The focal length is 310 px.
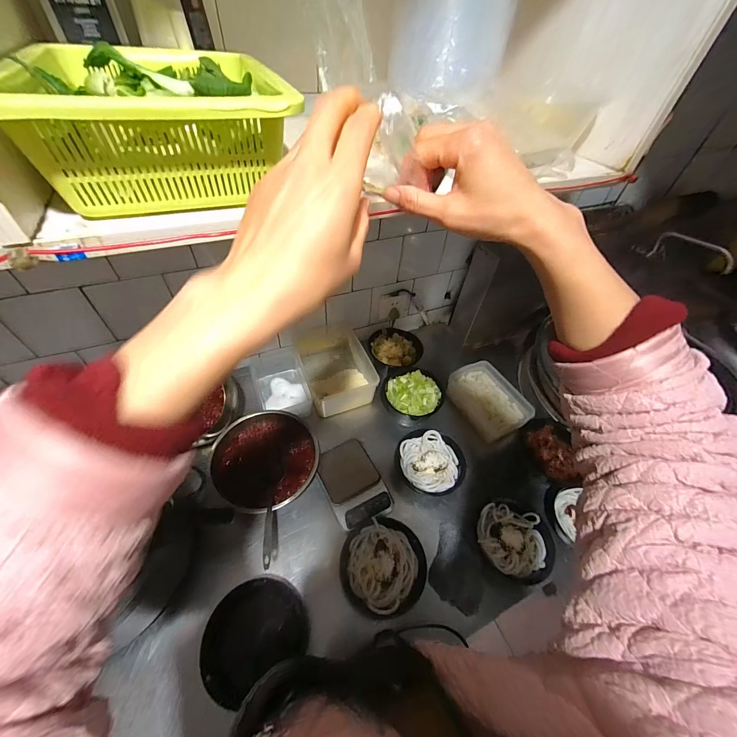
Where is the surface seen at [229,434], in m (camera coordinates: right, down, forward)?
(-0.342, 0.162, 0.772)

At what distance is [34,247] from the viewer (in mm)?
249

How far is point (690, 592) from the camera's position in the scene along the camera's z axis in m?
0.189

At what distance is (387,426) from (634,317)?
70.5cm

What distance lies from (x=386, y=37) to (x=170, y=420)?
0.721m

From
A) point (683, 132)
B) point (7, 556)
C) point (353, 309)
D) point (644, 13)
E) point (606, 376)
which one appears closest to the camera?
point (7, 556)

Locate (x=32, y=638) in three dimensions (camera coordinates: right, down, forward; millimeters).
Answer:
(-148, 119, 139)

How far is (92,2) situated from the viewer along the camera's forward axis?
36.8cm

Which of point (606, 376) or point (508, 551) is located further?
point (508, 551)

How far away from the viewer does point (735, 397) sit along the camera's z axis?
1061 millimetres

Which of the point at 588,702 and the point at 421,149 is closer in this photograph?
the point at 588,702

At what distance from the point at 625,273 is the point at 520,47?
1089mm

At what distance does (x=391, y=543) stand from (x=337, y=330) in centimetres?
65.6

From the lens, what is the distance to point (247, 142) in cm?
30.0

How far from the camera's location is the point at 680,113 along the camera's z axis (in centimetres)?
124.0

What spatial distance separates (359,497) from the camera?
0.756 metres

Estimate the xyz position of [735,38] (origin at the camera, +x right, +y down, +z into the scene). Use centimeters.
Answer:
(125.5, -112.9, 107.6)

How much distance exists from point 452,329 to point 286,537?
94.4cm

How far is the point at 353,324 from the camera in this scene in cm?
107.2

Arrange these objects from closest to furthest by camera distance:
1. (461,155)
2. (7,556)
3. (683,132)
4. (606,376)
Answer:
(7,556)
(461,155)
(606,376)
(683,132)

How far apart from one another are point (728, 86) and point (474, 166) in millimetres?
1691

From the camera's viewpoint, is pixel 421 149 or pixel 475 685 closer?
pixel 475 685

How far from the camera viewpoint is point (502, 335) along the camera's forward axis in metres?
1.187
